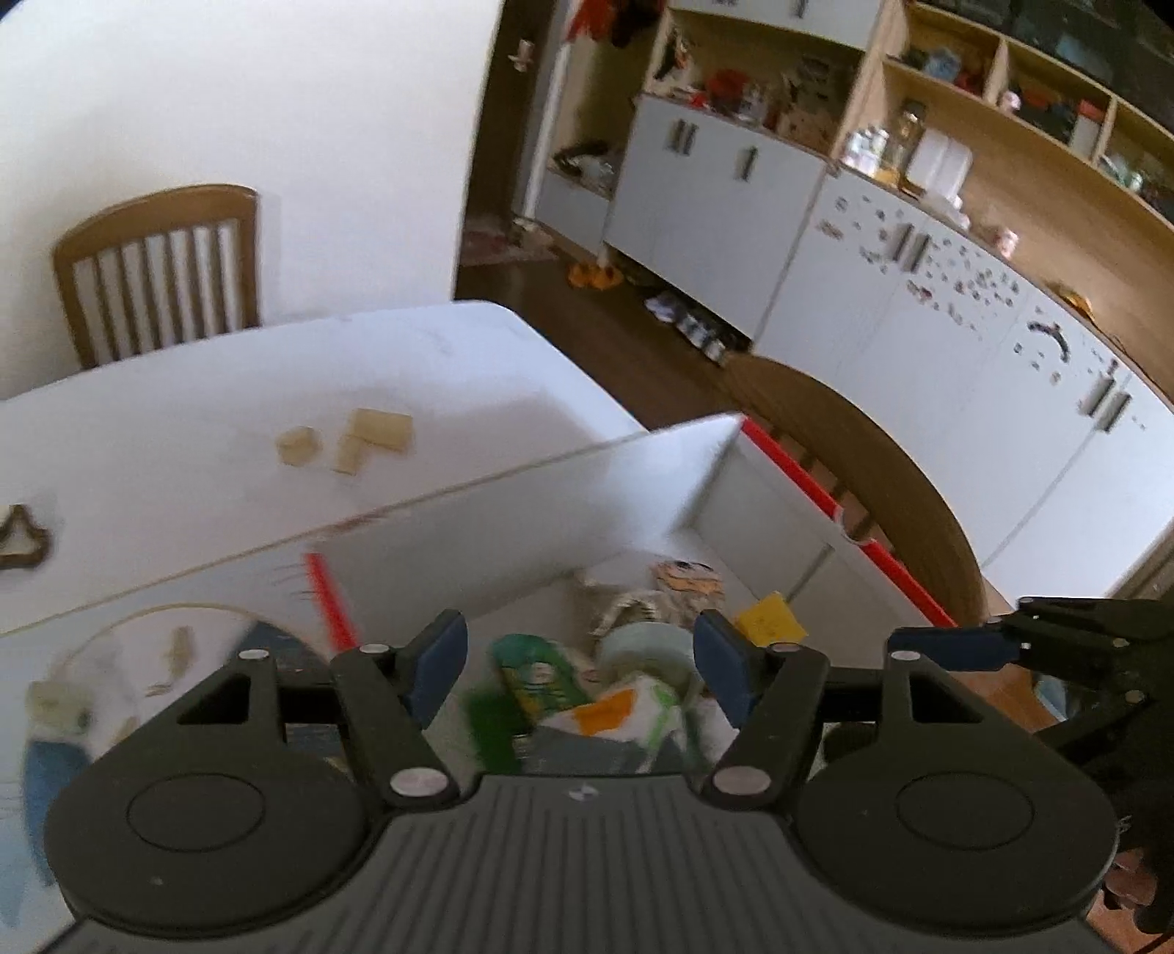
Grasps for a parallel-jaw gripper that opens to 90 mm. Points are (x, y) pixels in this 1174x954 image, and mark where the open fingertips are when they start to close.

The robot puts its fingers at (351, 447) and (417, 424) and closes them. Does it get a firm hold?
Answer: No

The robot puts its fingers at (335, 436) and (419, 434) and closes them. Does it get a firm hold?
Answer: Yes

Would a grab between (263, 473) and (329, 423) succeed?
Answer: Yes

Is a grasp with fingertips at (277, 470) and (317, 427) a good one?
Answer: Yes

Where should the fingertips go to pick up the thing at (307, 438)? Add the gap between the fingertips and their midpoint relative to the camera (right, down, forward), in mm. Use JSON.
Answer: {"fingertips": [[263, 456], [335, 440]], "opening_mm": 61, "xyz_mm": [-222, -33, 391]}

